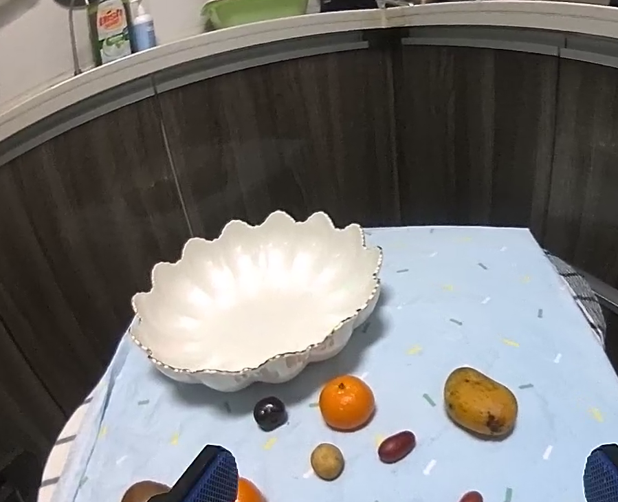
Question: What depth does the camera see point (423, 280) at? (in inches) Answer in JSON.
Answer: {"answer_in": 19.8}

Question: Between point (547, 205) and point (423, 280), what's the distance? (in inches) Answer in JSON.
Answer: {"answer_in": 9.4}

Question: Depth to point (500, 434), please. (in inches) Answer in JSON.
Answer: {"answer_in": 11.5}

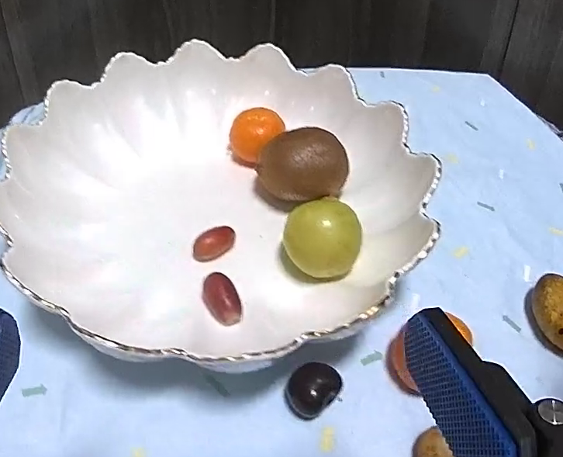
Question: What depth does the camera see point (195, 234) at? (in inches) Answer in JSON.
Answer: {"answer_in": 12.6}

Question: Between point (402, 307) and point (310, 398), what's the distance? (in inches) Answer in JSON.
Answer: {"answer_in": 3.8}

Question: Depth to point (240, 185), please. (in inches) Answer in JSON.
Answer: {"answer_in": 14.0}

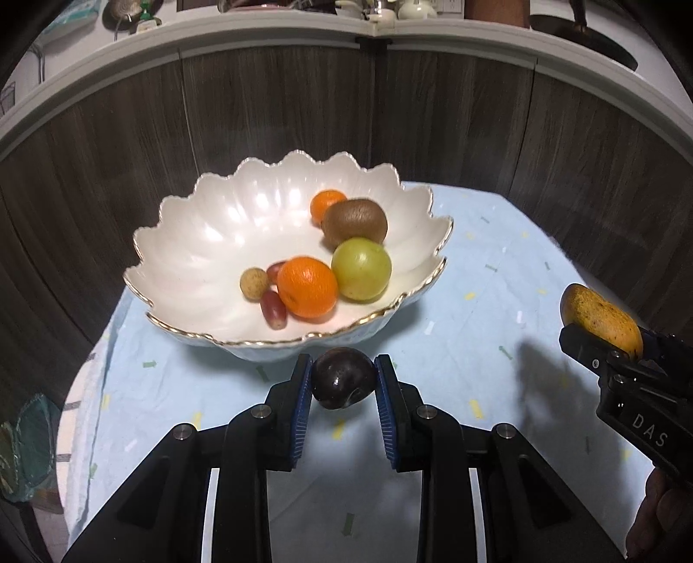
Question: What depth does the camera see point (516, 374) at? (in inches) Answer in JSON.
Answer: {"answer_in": 6.8}

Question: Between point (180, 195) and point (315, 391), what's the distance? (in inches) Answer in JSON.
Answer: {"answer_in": 18.8}

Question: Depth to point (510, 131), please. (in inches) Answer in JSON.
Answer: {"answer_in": 13.4}

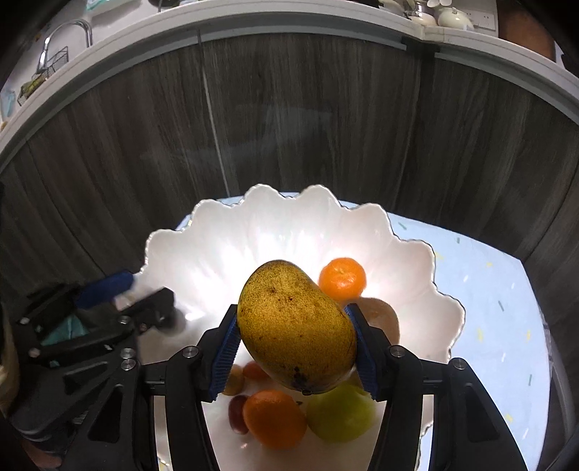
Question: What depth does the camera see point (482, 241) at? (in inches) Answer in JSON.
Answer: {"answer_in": 12.9}

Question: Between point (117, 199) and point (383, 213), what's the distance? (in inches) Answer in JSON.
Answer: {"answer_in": 17.9}

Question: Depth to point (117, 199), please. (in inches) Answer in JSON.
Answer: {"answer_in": 13.0}

